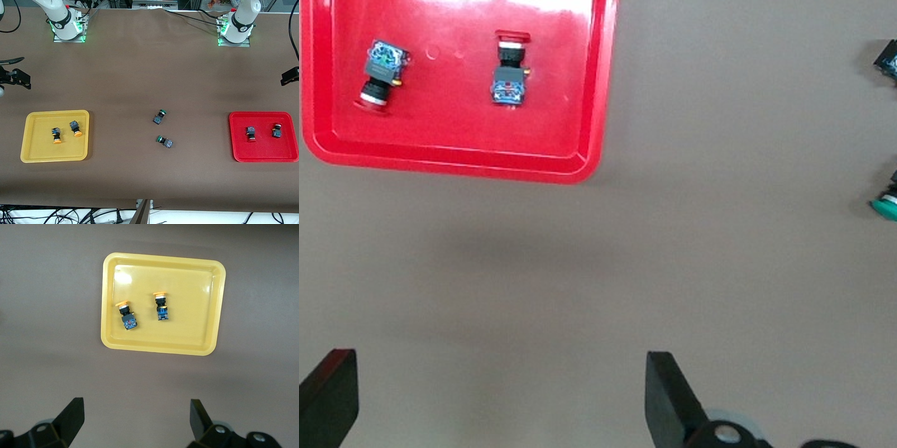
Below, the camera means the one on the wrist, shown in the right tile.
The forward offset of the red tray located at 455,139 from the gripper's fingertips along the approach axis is 41.4 cm.
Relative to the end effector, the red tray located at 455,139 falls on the left.
